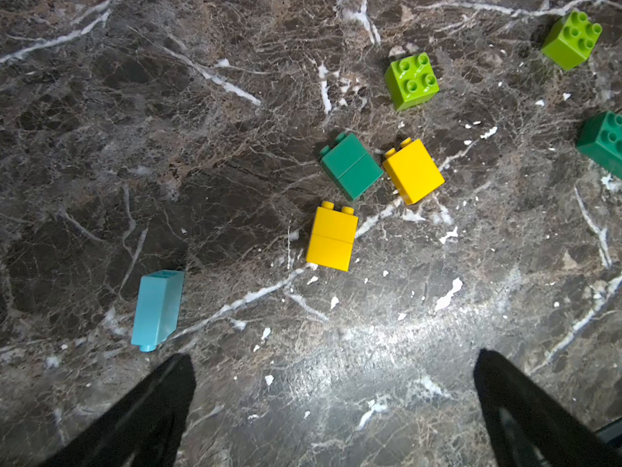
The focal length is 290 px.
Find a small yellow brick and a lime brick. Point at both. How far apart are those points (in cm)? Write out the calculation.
Small yellow brick: at (413, 172), depth: about 22.6 cm
Lime brick: at (573, 37), depth: about 24.7 cm
Gap in the image plane: about 17.9 cm
Depth gap = 24.7 - 22.6 = 2.1 cm
Total distance = sqrt(gap in the image plane^2 + depth gap^2) = sqrt(17.9^2 + 2.1^2) = 18.0 cm
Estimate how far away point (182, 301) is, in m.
0.21
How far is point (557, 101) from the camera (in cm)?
26.6
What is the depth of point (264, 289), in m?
0.22
